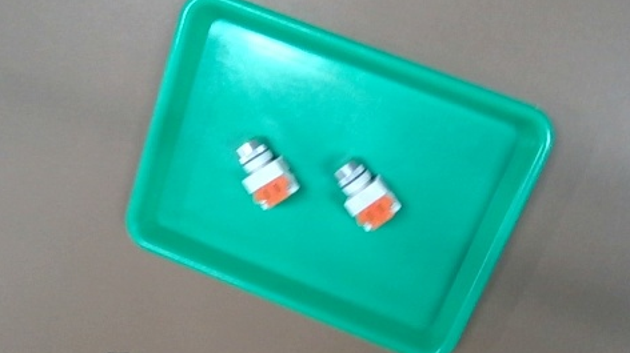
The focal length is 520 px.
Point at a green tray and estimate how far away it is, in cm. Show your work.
Position in the image: (455, 148)
Endpoints: (154, 115), (503, 243)
Apparent span = √((503 - 154)² + (243 - 115)²) = 372 px
True span ≈ 33.4 cm
Distance = focal length · true span / apparent span = 520 · 33.4 / 372 = 46.7 cm
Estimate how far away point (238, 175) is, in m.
0.500
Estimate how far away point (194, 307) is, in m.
0.538
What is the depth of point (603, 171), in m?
0.450
